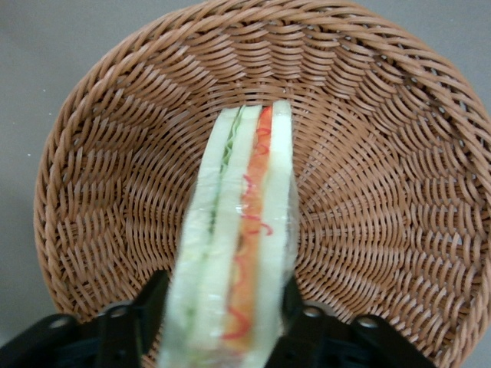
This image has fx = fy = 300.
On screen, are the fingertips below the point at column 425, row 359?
no
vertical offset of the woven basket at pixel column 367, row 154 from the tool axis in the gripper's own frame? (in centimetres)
up 6.7
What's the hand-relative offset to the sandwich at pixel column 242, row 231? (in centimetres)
right 0.9; up 3.6; back 1.8
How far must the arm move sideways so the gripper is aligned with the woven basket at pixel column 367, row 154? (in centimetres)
right 9.7
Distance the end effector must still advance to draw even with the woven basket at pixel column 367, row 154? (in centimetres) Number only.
5.6
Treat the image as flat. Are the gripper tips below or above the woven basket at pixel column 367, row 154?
below
